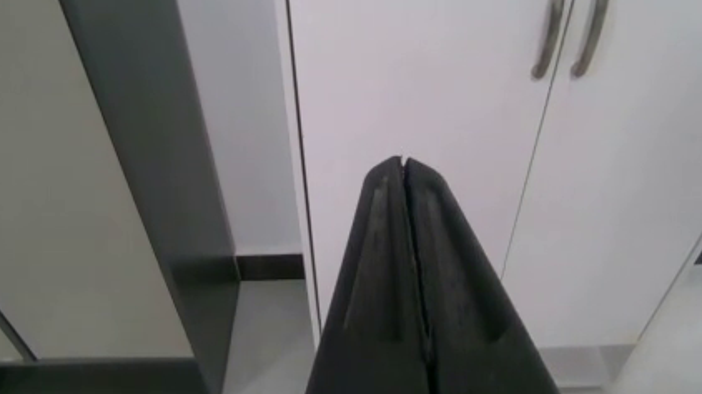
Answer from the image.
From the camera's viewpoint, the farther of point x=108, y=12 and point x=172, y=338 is point x=172, y=338.
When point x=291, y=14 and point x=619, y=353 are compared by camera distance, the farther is point x=619, y=353.
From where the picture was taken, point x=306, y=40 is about 47.4 centimetres away.
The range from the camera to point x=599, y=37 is 47.4 centimetres.
